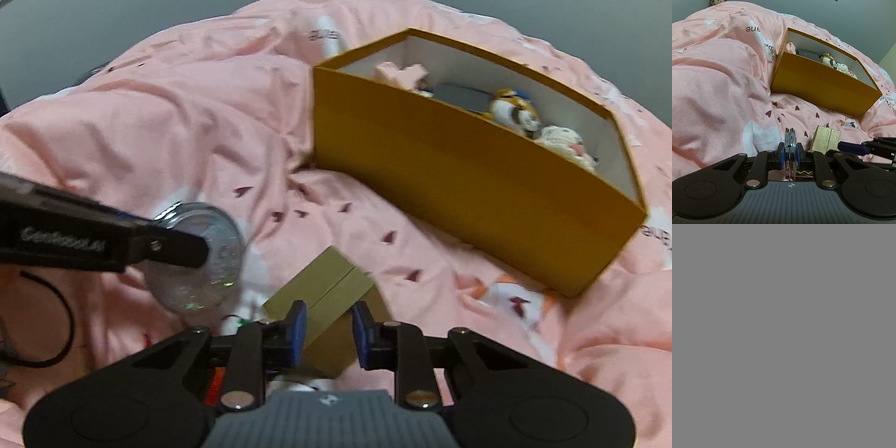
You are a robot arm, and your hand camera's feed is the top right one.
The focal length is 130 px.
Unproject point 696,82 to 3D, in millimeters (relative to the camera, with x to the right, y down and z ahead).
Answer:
(-95, -32, 114)

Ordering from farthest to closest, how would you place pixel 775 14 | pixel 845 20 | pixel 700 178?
pixel 845 20
pixel 775 14
pixel 700 178

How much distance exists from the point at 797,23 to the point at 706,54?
47.3 cm

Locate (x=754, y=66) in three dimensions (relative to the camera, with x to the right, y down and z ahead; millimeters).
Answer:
(-67, -103, 272)

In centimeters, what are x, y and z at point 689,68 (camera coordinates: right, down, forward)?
(-11.6, -5.3, 11.8)

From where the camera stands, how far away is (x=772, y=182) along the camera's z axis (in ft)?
0.200

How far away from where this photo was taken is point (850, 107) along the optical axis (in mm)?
324

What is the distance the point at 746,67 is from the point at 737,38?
172 mm

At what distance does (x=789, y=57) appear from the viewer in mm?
231

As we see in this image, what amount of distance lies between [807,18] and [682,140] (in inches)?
85.03

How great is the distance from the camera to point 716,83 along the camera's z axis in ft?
0.455

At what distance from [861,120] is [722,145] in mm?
381

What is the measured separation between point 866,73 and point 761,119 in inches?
14.74

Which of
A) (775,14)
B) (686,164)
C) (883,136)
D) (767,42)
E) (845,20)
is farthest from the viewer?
(845,20)

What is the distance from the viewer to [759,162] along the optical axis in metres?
0.082

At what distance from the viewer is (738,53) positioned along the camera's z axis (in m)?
0.230

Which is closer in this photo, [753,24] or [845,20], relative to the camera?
[753,24]

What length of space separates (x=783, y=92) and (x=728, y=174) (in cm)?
25.1

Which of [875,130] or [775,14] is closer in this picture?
[875,130]

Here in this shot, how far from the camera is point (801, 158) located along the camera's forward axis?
97 millimetres

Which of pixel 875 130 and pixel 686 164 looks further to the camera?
pixel 875 130

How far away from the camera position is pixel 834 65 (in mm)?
381

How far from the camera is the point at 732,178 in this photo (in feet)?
0.201
